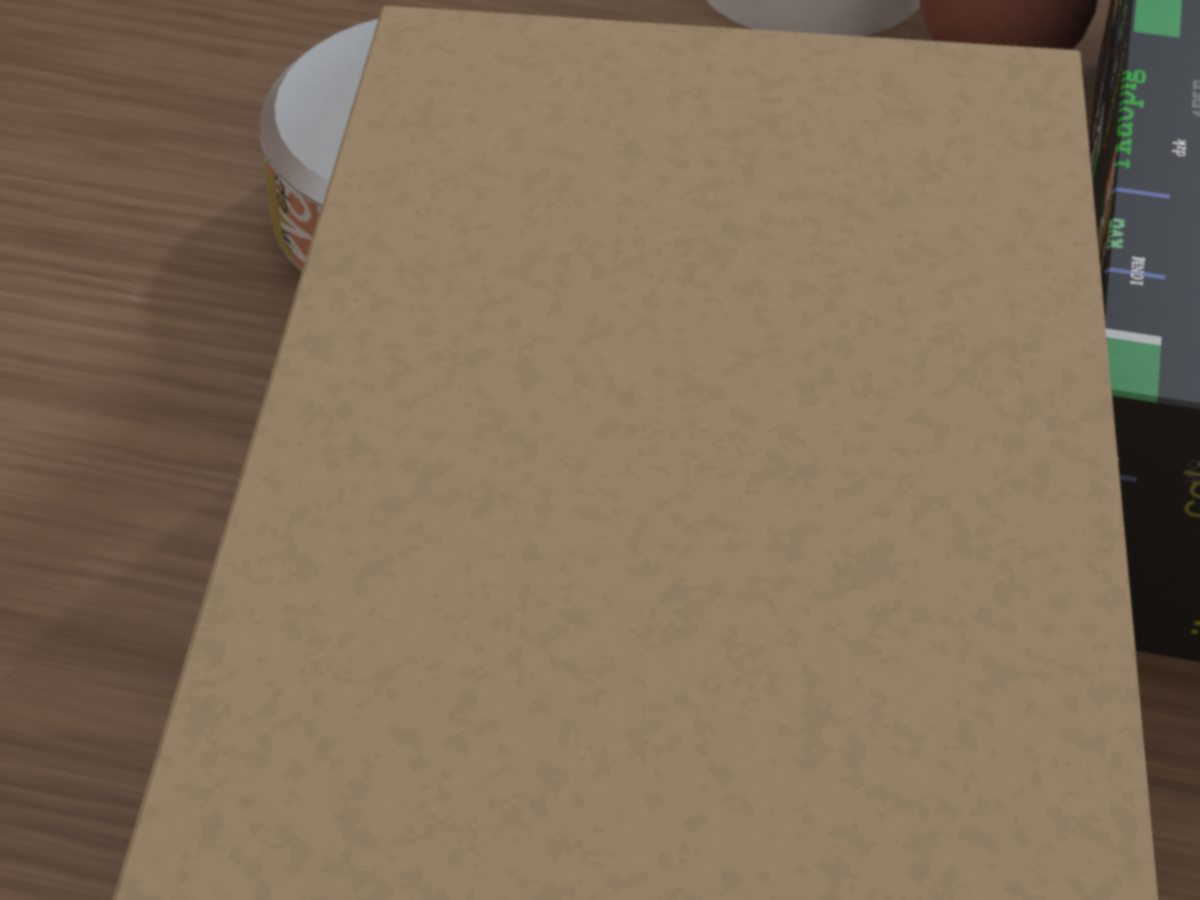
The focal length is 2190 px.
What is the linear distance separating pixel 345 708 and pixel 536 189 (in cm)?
12.5

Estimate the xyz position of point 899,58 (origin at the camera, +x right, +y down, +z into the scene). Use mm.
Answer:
(60, -79, 439)

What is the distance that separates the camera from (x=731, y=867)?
0.303 metres

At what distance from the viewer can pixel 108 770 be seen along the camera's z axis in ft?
1.419

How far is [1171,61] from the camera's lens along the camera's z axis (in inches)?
18.96

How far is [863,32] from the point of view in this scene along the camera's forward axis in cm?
61.1

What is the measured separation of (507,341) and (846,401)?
59 mm

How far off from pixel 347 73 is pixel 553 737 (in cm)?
26.3

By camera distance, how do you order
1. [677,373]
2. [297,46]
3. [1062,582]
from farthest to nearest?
1. [297,46]
2. [677,373]
3. [1062,582]

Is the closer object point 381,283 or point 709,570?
point 709,570

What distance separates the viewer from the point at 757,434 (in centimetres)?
36.3

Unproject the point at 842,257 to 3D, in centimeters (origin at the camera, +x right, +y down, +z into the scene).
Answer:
(4.4, -3.5, 39.5)

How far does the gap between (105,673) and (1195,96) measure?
0.859 ft

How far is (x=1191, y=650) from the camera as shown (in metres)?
0.451

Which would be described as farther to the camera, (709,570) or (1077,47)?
(1077,47)

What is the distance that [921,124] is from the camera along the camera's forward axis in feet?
1.389

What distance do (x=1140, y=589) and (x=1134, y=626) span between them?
0.011m

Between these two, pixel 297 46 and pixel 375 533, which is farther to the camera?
pixel 297 46

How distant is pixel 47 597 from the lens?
1.522 ft

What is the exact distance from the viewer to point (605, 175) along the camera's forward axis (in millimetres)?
411

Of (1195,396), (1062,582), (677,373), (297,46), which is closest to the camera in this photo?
(1062,582)

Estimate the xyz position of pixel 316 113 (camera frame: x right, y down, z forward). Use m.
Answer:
(-0.068, -0.081, 0.526)

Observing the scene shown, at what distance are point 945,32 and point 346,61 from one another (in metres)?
0.159
